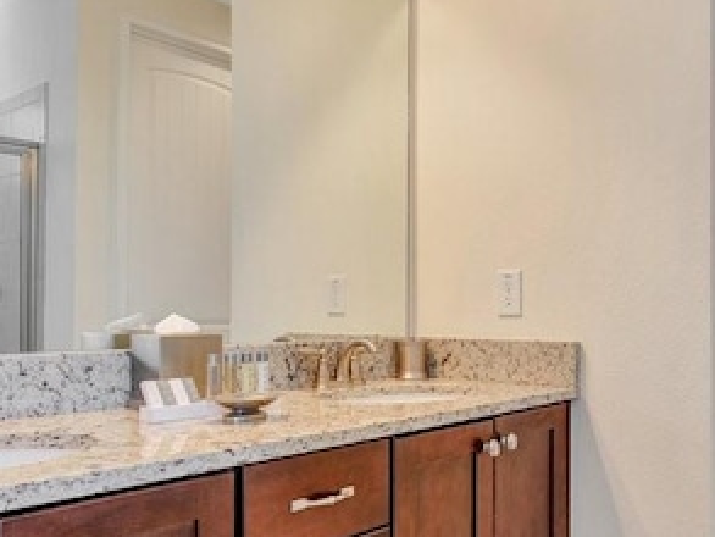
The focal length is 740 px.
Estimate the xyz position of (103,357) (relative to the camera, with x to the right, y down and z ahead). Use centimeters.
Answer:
(-48, 18, 160)

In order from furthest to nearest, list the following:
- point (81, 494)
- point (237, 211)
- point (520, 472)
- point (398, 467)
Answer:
point (237, 211) → point (520, 472) → point (398, 467) → point (81, 494)

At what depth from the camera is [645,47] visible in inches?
65.4

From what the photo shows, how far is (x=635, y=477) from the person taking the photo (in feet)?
5.27

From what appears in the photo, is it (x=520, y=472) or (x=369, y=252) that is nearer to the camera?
(x=520, y=472)

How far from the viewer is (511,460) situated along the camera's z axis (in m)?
1.57

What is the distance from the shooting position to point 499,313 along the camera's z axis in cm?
193

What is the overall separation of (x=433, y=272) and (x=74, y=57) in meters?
0.97

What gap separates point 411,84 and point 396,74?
50 mm

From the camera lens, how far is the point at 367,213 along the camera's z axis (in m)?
2.16

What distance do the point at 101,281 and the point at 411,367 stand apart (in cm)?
79

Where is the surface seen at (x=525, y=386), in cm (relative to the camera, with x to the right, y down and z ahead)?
(42, 30, 180)

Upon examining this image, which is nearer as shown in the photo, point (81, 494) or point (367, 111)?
point (81, 494)

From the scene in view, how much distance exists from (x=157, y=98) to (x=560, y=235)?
0.96 metres

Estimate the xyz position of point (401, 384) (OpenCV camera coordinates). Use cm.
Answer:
(12, 31, 196)

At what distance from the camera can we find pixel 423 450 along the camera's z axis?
54.4 inches

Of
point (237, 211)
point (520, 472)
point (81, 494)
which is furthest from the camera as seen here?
point (237, 211)

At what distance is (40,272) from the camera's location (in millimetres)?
1572

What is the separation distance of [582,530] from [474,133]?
3.55ft

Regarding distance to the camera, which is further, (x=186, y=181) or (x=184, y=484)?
(x=186, y=181)

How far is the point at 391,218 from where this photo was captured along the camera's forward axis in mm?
2165

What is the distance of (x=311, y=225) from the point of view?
2.08 meters

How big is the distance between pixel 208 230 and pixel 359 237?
0.46 meters
